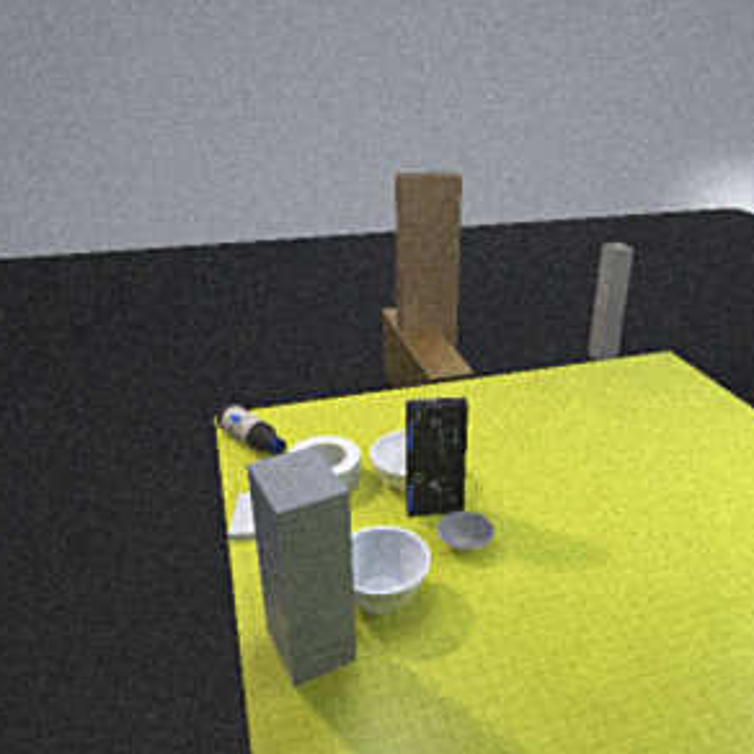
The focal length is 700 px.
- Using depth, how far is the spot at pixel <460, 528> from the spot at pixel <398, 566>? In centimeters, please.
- 12.9 cm
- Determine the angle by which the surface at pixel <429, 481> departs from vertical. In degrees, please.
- 0°
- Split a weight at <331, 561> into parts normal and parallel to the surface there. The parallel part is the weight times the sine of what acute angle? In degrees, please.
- 90°
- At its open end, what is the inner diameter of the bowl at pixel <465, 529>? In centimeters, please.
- 7.9 cm
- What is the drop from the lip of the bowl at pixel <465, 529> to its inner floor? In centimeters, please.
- 1.9 cm
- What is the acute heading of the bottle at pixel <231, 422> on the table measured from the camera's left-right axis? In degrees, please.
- 46°
